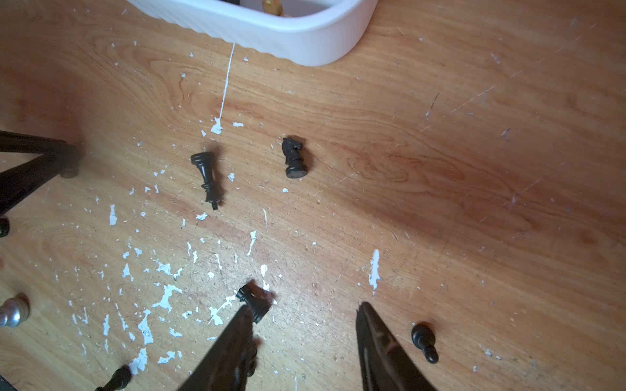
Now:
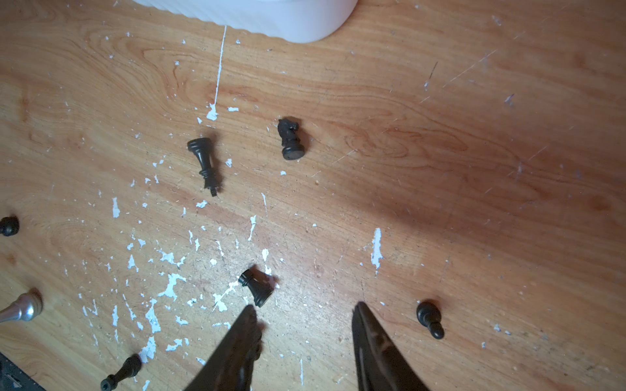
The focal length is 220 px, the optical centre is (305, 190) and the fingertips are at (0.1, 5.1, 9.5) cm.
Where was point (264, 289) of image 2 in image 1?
[262, 305]
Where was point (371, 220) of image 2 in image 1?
[370, 241]
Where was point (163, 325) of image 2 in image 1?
[156, 337]
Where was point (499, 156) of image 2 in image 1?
[494, 187]
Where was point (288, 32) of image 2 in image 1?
[296, 55]
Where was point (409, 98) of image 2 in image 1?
[411, 125]
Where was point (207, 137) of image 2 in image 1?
[210, 151]
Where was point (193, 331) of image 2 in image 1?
[186, 344]
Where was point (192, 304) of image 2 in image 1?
[187, 316]
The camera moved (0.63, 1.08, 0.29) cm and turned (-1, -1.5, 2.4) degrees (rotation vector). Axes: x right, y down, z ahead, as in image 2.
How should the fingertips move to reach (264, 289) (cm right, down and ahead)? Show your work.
In image 1: (262, 305)
Lens distortion: small
With the camera's turn undone = (262, 305) rotated by (1, 1.5, -2.4) degrees = (273, 301)
Parallax in y = 301 - 289 = 12 px
Pixels from centre = 301 - 190 = 111 px
Depth = (focal length × move down - pixels from centre × move ahead) / parallax = (220 × 1.08 - 111 × 0.29) / 12 = (237.6 - 32.19) / 12 = 205.41 / 12 = 17.1 cm
Right of the camera ≈ -3.2 cm
Down from the camera ≈ 7.2 cm
Offset = (right, down, depth) - fingertips = (-3.2, 7.2, 17.1) - (0.1, 5.1, 9.5) = (-3.3, 2.1, 7.6) cm
If I closed now, would that point be between the fingertips? no
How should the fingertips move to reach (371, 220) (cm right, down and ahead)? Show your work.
In image 1: (370, 241)
Lens distortion: small
With the camera's turn undone = (370, 241) rotated by (1, 1.5, -2.4) degrees = (378, 234)
Parallax in y = 234 - 220 = 14 px
Pixels from centre = 234 - 190 = 44 px
Depth = (focal length × move down - pixels from centre × move ahead) / parallax = (220 × 1.08 - 44 × 0.29) / 14 = (237.6 - 12.76) / 14 = 224.84 / 14 = 16.1 cm
Right of the camera ≈ 4.8 cm
Down from the camera ≈ 2.0 cm
Offset = (right, down, depth) - fingertips = (4.8, 2.0, 16.1) - (0.1, 5.1, 9.5) = (4.7, -3.1, 6.6) cm
If I closed now, would that point be between the fingertips? no
